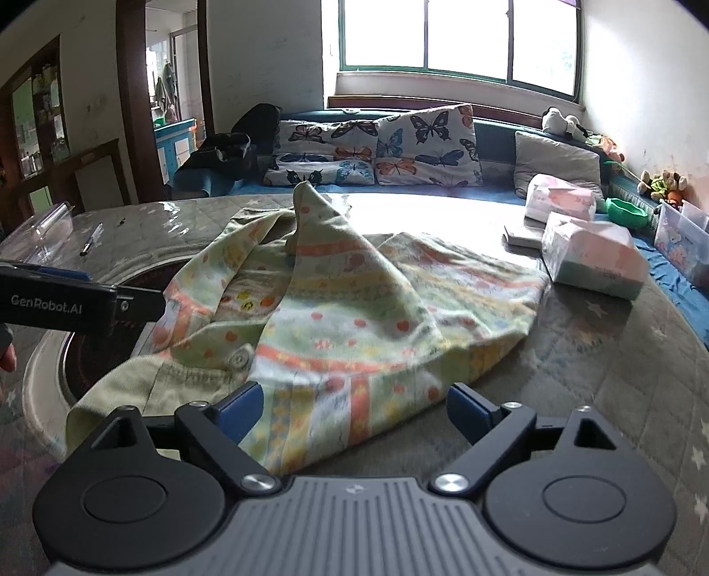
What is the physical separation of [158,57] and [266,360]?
426.3cm

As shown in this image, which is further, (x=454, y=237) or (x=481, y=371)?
(x=454, y=237)

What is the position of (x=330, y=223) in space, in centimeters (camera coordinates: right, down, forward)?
(-2.2, -7.9, 30.5)

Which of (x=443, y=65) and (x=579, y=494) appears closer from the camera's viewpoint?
(x=579, y=494)

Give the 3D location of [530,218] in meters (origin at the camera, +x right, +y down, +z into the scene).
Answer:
(0.280, -0.142, 0.456)

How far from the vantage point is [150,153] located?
6.878ft

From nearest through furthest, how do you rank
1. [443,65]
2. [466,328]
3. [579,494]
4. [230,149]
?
1. [579,494]
2. [466,328]
3. [230,149]
4. [443,65]

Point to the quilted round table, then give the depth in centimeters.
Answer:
(621, 380), 20.1 centimeters

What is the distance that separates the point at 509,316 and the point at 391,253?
130 mm

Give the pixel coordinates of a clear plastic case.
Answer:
(44, 234)

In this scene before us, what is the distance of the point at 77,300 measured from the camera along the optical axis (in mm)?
108

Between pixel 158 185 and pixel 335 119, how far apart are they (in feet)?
5.462

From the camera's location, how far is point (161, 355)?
0.204 meters

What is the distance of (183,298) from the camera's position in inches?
9.40

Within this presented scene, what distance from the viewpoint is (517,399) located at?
0.656ft

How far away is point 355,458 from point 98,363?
24.3cm

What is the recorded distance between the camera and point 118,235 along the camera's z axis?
1.456 ft

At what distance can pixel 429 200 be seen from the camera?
0.500m

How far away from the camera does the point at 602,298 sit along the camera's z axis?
0.947ft
